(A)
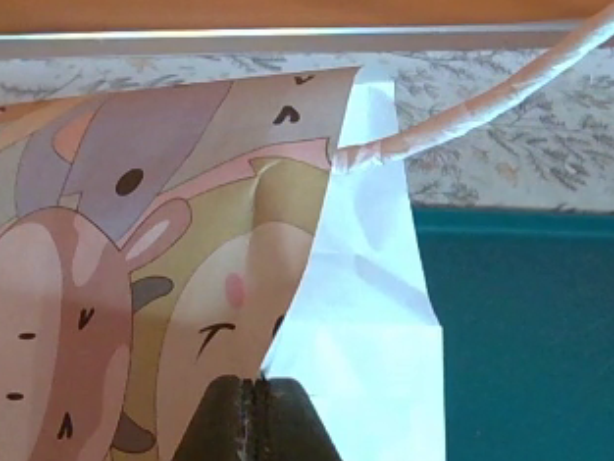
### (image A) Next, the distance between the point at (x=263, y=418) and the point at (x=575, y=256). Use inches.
16.0 inches

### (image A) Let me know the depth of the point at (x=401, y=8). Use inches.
22.4 inches

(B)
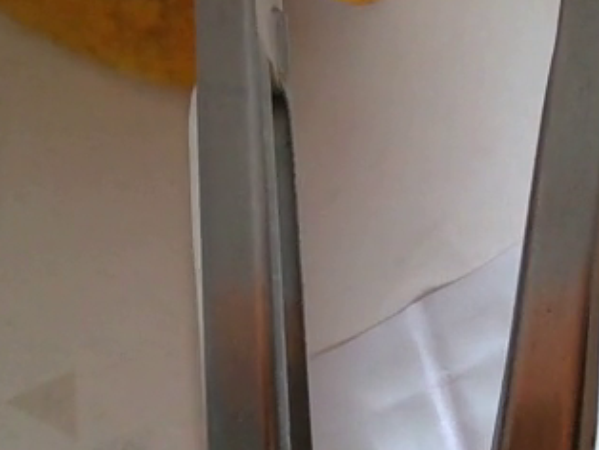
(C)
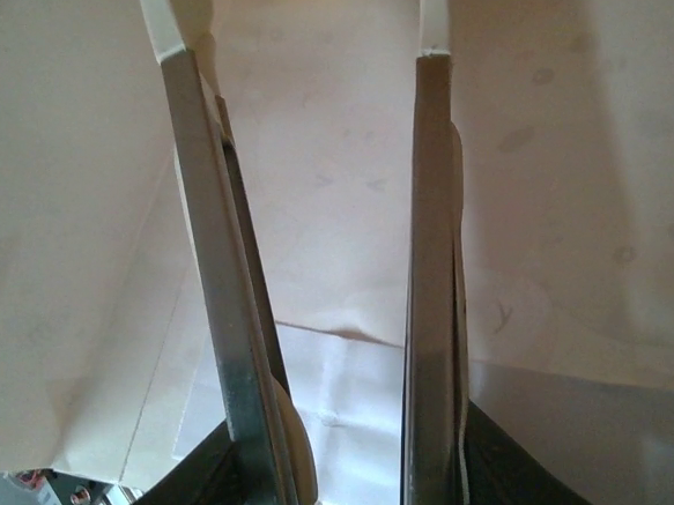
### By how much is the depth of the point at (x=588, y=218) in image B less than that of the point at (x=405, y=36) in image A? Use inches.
18.9 inches

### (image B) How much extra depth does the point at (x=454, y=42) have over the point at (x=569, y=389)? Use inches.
4.9 inches

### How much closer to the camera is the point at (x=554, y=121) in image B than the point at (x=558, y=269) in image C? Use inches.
3.4 inches

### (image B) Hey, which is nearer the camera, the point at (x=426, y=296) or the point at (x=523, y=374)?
the point at (x=523, y=374)

